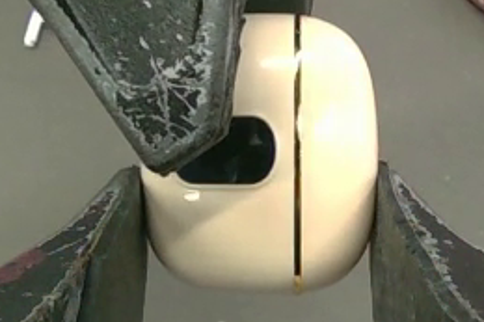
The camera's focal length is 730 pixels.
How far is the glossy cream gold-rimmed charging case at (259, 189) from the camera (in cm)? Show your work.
Real span ≈ 5.1 cm
Opposite edges: (259, 15), (259, 289)
Span in pixels = 289 - 15 = 274 px
Distance from the camera = focal length · real span / span in pixels = 730 · 5.1 / 274 = 13.6 cm
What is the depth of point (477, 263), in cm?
9.7
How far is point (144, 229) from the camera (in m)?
0.121
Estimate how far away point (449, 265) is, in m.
0.096
